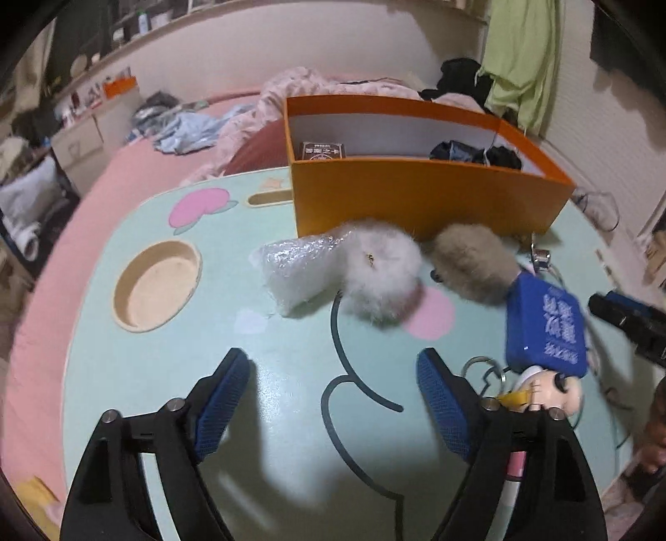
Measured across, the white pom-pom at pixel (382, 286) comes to 3.6 cm.
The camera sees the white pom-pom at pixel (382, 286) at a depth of 11.3 cm.
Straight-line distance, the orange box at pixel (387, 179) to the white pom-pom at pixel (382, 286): 5.3 cm.
